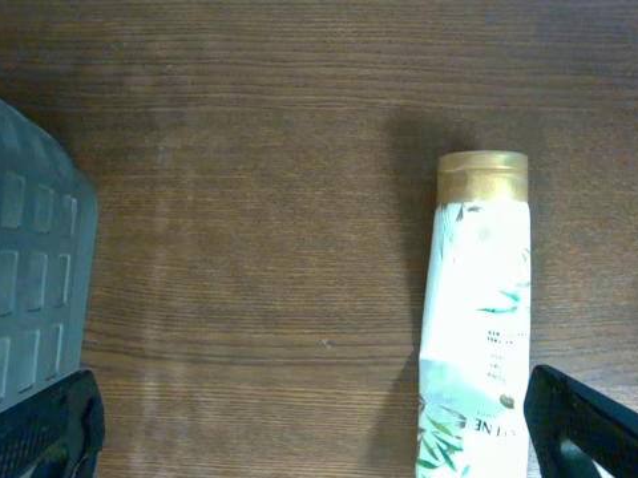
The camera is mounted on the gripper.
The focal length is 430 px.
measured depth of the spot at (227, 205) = 276mm
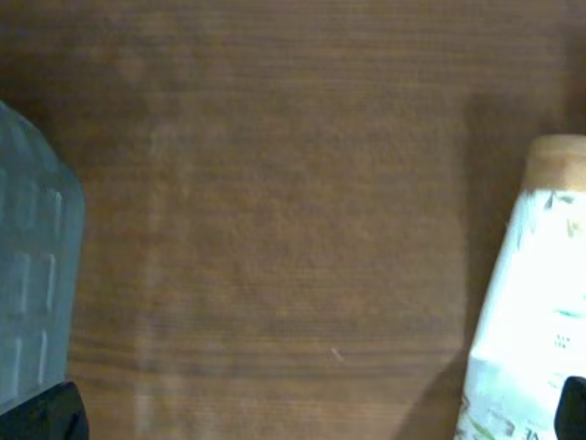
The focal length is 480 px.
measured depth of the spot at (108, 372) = 277mm
